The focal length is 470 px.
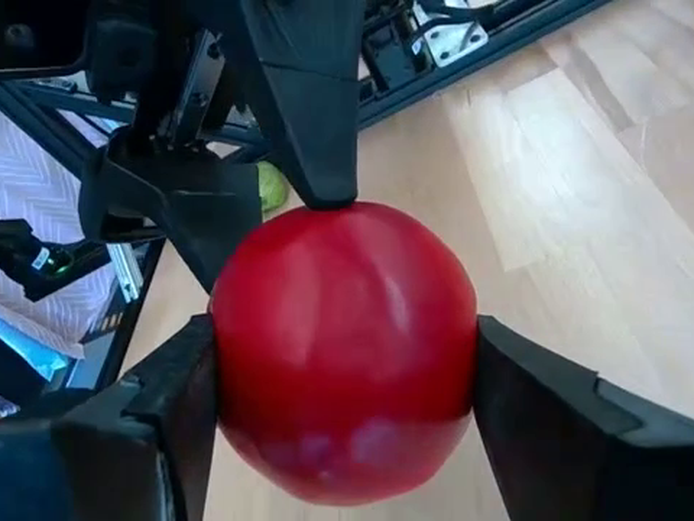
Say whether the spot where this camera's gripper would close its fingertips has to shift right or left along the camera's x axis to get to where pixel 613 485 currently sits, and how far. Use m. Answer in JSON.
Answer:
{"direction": "right", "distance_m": 0.032}

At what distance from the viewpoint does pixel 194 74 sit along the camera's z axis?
0.512ft

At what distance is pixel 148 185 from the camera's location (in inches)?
6.25

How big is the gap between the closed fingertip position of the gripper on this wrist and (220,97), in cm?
11.1

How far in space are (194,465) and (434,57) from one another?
480mm

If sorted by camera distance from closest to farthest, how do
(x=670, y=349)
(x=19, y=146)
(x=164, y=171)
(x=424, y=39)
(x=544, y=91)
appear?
1. (x=164, y=171)
2. (x=670, y=349)
3. (x=544, y=91)
4. (x=424, y=39)
5. (x=19, y=146)

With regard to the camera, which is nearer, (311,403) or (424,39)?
(311,403)

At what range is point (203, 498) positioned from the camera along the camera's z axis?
7.3 cm

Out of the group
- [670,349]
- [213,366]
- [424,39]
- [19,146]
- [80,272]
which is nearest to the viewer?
[213,366]

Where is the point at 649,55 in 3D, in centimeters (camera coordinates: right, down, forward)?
(22.0, -14.9, 36.2)

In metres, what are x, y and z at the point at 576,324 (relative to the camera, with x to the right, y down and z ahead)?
(0.121, 0.034, 0.260)

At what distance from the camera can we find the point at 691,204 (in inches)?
10.68

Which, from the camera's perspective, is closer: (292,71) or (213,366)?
(213,366)

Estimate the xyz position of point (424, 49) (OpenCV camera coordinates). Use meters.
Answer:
(0.075, -0.206, 0.469)

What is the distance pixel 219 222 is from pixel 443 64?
38.3 cm

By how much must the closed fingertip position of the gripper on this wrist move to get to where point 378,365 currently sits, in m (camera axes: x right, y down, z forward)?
(0.005, 0.000, -0.022)

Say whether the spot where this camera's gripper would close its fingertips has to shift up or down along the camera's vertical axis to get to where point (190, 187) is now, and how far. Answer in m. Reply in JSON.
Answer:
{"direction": "up", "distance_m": 0.045}

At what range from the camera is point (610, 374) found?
23.6cm

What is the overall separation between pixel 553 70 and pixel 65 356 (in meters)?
2.283

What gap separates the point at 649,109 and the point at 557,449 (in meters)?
0.334

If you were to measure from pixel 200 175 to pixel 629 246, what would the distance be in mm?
234

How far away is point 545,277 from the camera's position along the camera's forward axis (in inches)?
11.31

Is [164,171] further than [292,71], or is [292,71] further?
[164,171]

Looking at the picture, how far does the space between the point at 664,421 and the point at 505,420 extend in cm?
2.6

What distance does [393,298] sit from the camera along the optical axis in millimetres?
91

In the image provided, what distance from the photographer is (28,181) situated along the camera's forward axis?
1986 mm

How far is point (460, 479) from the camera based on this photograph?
0.238 m
